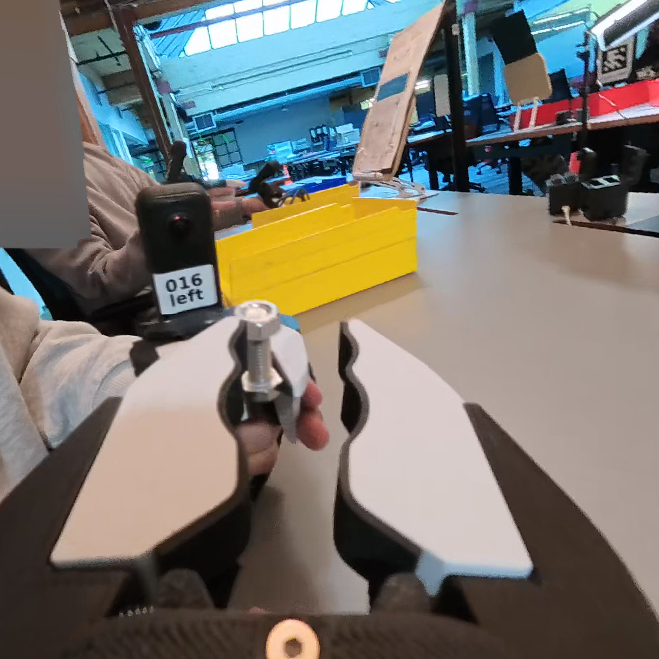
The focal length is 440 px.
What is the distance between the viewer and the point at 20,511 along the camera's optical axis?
0.064 meters

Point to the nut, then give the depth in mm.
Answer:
(260, 385), 170 mm

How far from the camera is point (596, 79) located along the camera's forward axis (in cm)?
350.8

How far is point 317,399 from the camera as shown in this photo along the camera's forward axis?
21.2cm

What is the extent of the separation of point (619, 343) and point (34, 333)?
1.691 ft

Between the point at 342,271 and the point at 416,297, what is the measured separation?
0.110 meters

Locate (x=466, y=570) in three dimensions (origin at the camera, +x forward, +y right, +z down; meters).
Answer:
(0.064, 0.019, 0.035)

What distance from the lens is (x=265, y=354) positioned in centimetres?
16.7

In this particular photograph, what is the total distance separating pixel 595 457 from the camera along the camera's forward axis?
0.271m

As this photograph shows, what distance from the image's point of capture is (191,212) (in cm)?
26.5

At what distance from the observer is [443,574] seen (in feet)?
0.208

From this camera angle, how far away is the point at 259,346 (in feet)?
0.545

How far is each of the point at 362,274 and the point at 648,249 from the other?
0.342 metres

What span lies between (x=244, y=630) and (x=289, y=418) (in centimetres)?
15.9

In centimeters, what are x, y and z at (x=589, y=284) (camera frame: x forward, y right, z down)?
(50.1, 27.7, -4.6)
